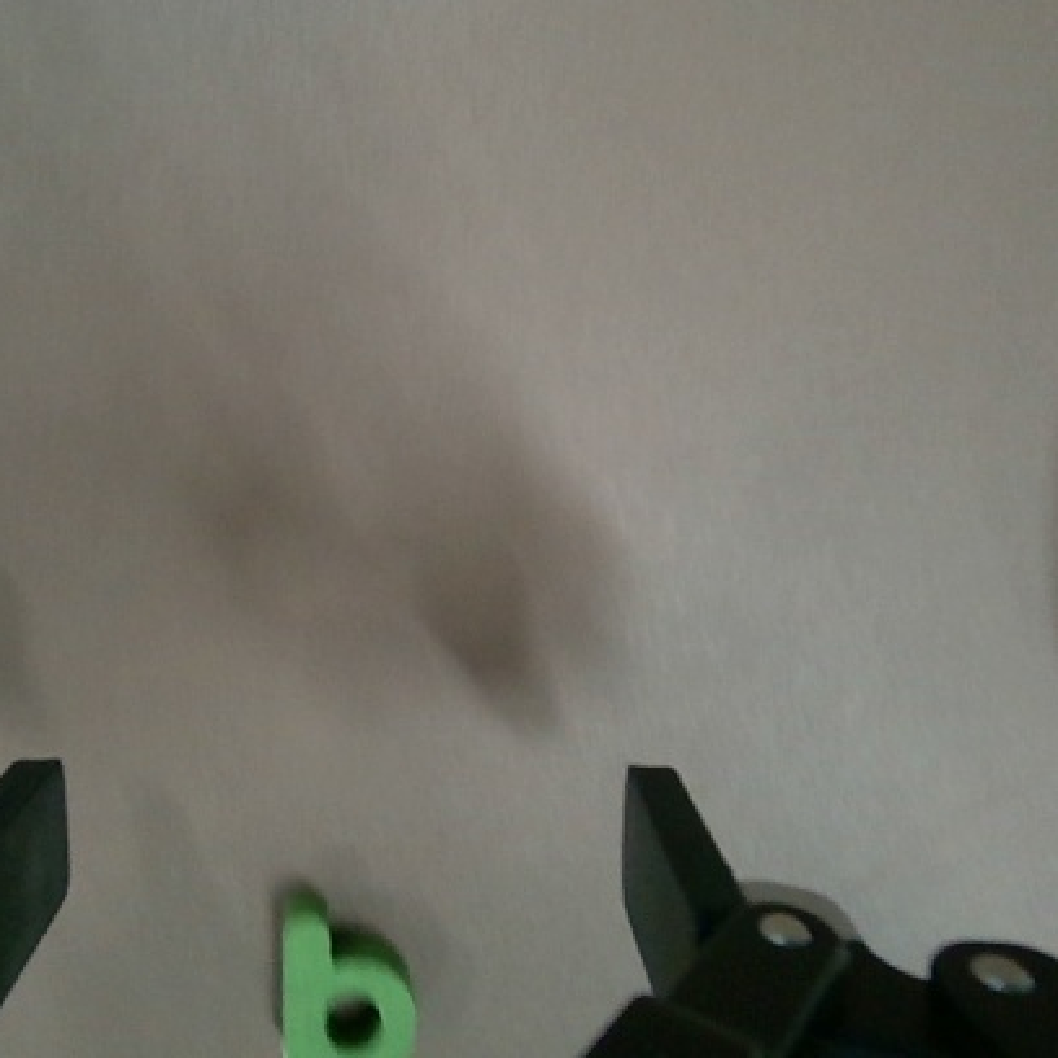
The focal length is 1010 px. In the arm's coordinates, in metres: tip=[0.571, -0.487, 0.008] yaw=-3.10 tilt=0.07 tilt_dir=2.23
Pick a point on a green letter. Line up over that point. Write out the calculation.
Green letter: at (351, 1007)
Going straight down, the gripper lands at: (346, 784)
Error right in the image ≈ 0.000 m
Error up in the image ≈ -0.044 m
Image right, in the arm's axes = (cos(yaw), sin(yaw)) = (cos(-3.10), sin(-3.10)) = (-0.999, -0.042)
Image up, in the arm's axes = (-sin(yaw), cos(yaw)) = (0.042, -0.999)
Move = error right · image right + error up · image up = 0.000 · (-0.999, -0.042) + (-0.044) · (0.042, -0.999) = (-0.002, 0.044) m
Target = tip + move = (0.571, -0.487) + (-0.002, 0.044) = (0.569, -0.443) m
Distance to move = √((-0.002)² + 0.044²) = 0.044 m
Already lined up (within 0.02 m)? 0.044 ≥ 0.02, so no
